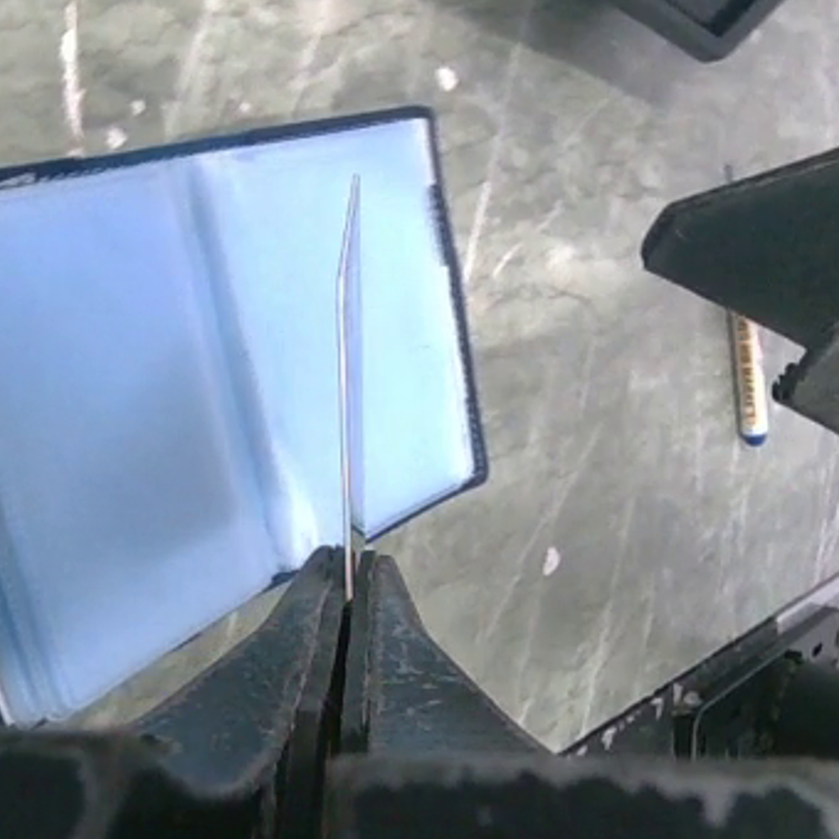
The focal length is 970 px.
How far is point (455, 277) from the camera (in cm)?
25.8
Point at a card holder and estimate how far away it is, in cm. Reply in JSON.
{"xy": [112, 329], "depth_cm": 18.3}
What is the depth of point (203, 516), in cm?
20.3
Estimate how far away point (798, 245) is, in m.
0.193
